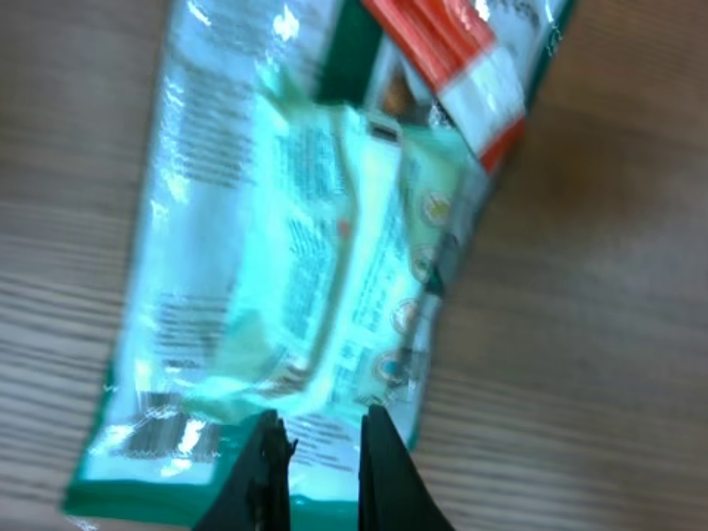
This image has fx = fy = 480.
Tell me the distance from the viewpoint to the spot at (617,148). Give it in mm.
204 mm

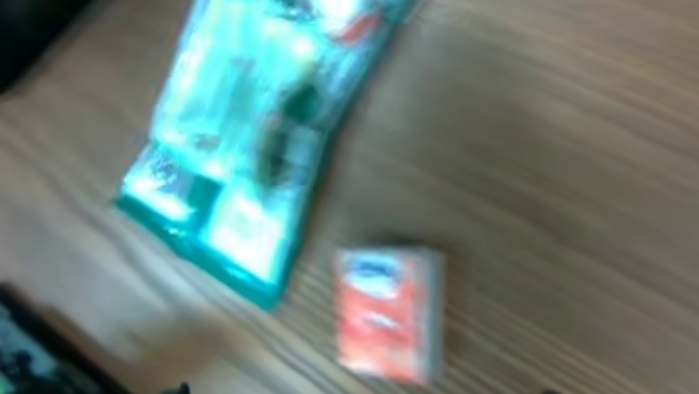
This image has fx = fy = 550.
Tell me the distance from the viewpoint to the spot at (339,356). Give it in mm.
352 mm

